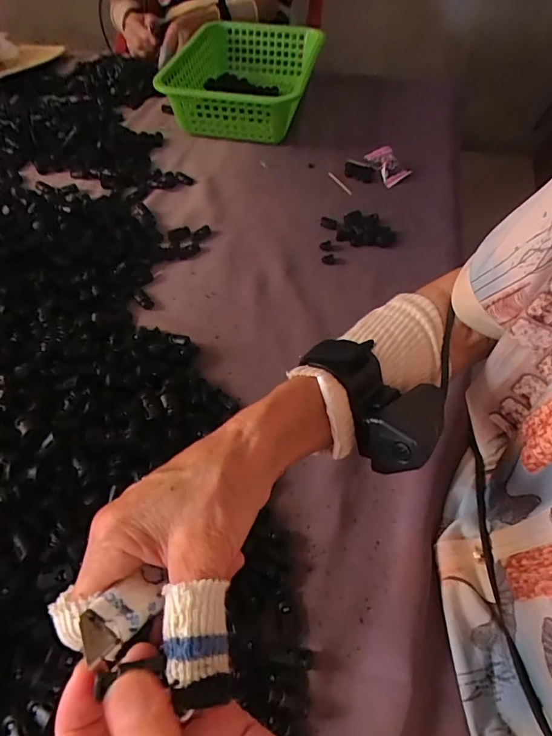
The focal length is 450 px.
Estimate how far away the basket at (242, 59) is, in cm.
74.8
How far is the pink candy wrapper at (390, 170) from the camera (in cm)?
64.7
